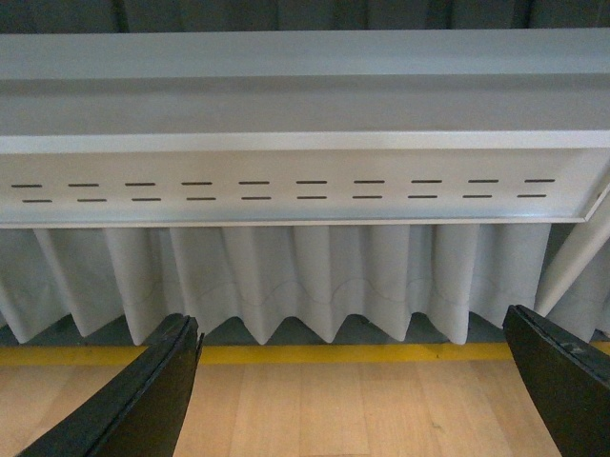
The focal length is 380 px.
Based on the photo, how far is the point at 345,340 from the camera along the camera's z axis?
79.4cm

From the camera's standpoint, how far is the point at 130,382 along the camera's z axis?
0.07 m

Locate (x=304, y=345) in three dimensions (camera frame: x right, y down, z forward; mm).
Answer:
(-2, 233, 788)

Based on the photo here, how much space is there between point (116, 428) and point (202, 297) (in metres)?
0.76

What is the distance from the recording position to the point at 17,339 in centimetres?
72.1

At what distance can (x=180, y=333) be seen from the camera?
88 mm

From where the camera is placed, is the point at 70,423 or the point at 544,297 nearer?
the point at 70,423

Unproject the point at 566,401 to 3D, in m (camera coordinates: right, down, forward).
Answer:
(0.054, 0.035, 0.077)

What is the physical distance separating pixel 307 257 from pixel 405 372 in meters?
0.30

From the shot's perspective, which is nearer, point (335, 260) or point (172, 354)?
point (172, 354)

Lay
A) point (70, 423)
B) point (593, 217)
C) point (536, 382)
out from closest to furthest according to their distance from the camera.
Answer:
point (70, 423)
point (536, 382)
point (593, 217)

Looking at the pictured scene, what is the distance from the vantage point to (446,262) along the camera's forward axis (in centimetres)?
70.9

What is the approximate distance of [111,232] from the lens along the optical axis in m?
0.65

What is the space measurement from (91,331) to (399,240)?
64.0 cm

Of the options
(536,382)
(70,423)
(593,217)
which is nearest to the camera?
(70,423)

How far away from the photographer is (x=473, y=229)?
0.65 metres

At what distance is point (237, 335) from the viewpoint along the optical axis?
31.74 inches

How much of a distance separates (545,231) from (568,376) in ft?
2.19

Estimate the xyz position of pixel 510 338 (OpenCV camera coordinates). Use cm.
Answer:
(5.2, 2.7, 9.5)

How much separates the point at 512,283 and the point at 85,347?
0.86 meters

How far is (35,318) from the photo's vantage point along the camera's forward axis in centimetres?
74.4

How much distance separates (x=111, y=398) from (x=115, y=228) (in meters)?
0.65

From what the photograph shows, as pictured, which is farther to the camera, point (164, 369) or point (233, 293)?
point (233, 293)
